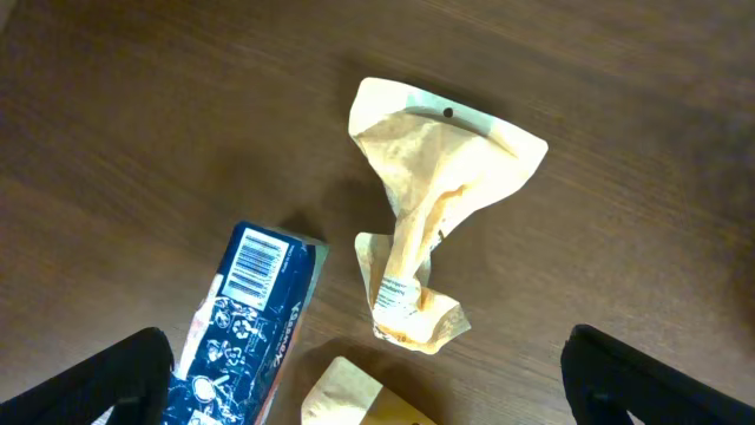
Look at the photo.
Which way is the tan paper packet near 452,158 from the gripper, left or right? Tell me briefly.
The tan paper packet near 452,158 lies to the gripper's right.

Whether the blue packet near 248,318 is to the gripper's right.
no

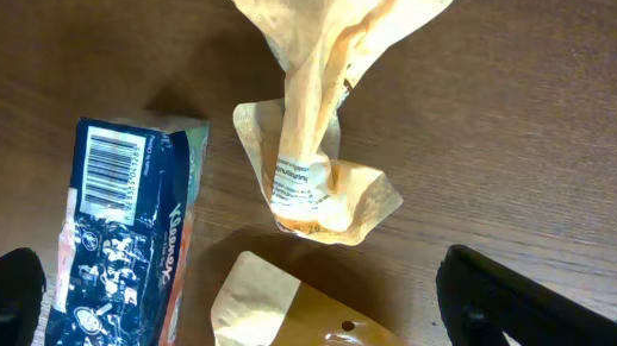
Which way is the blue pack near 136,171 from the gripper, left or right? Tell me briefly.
The blue pack near 136,171 lies to the gripper's left.

